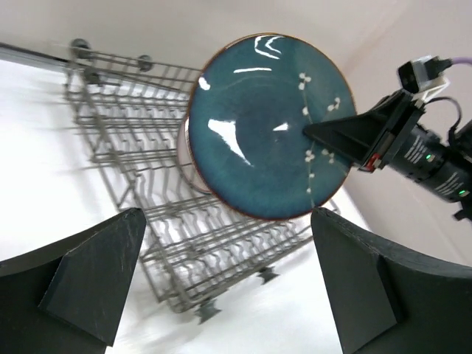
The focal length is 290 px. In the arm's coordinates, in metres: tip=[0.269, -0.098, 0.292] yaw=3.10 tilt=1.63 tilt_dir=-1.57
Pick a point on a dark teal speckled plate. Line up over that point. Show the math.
Dark teal speckled plate: pixel (269, 85)
Going straight down, the gripper lands at: (99, 343)
Offset right in the picture ≈ 0.060 m
Offset up in the picture ≈ 0.220 m
Picture right, in the arm's axes = (cos(yaw), sin(yaw)) = (cos(3.10), sin(3.10)) = (-0.999, 0.042)
Picture up, in the arm's axes = (-sin(yaw), cos(yaw)) = (-0.042, -0.999)
Move = offset right × picture right + offset up × picture up = 0.060 × (-0.999, 0.042) + 0.220 × (-0.042, -0.999) = (-0.069, -0.217) m
Target = tip + move = (0.269, -0.098) + (-0.069, -0.217) = (0.200, -0.315) m
Distance to move = √((-0.069)² + (-0.217)²) = 0.228 m
Lined up already (within 0.02 m)? 0.228 ≥ 0.02, so no
